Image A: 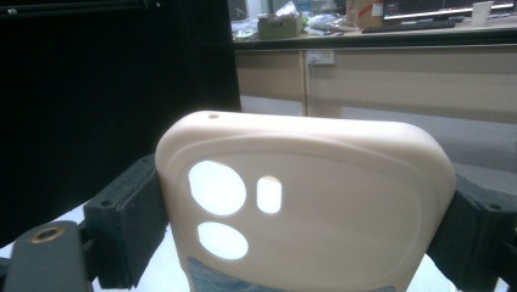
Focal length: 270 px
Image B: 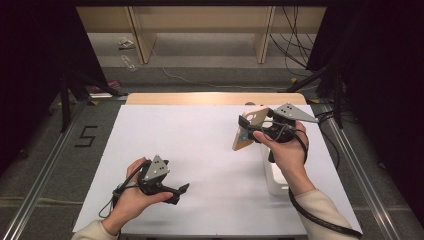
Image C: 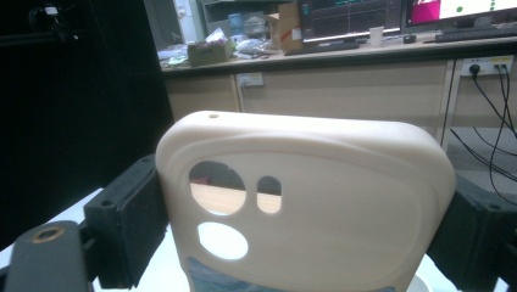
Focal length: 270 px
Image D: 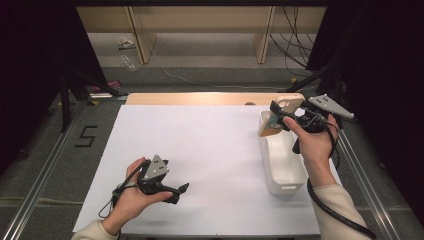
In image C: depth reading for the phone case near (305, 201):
0.07 metres
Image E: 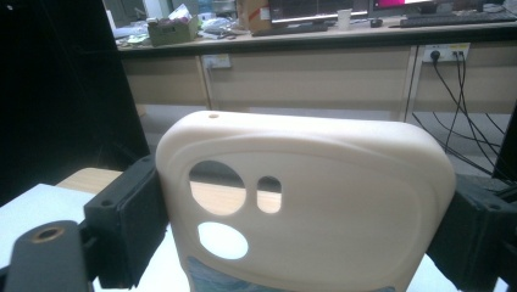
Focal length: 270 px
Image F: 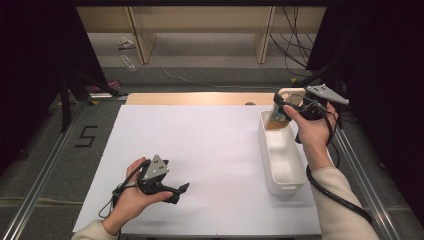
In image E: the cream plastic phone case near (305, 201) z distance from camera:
0.07 metres
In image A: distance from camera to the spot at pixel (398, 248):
0.08 metres
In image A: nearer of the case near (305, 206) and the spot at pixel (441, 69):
the case near (305, 206)
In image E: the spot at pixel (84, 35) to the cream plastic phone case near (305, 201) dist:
1.53 metres
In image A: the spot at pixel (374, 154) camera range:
0.07 metres
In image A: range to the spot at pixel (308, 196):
0.07 metres
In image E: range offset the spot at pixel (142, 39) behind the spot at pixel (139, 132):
0.34 metres
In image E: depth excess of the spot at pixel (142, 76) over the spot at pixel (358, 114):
0.29 metres
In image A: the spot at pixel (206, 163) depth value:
0.08 metres
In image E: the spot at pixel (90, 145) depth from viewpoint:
1.48 metres
